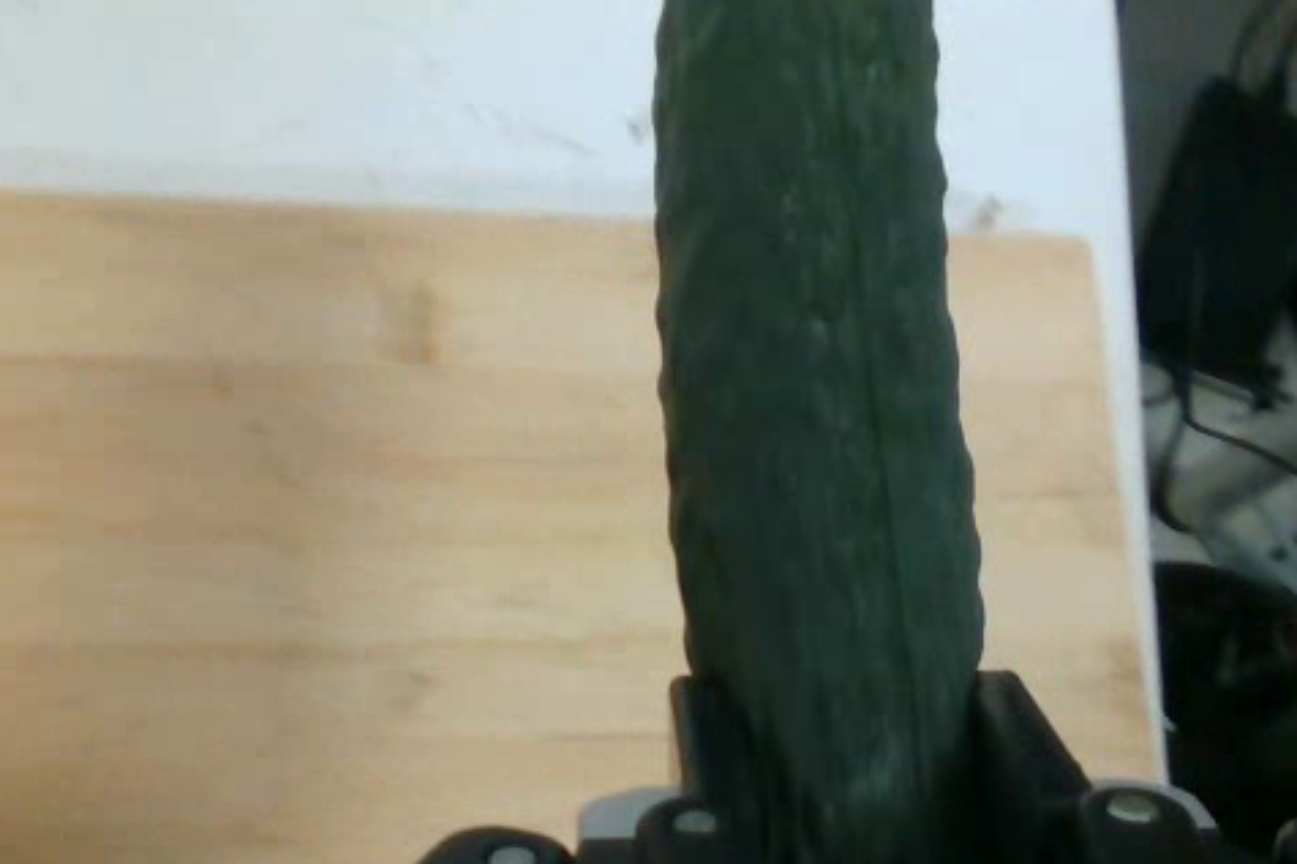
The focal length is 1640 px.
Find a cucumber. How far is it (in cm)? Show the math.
Pixel: (821, 527)
Opposite edges: (670, 487), (969, 464)
Span in pixels = sqrt((969 - 670)**2 + (487 - 464)**2) = 300 px
Physical span ~ 3.6 cm
Depth = focal length * physical span / span in pixels = 1640 * 3.6 / 300 = 19.7 cm
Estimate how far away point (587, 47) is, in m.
0.482
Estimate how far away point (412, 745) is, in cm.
39.2
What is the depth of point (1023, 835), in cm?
16.7
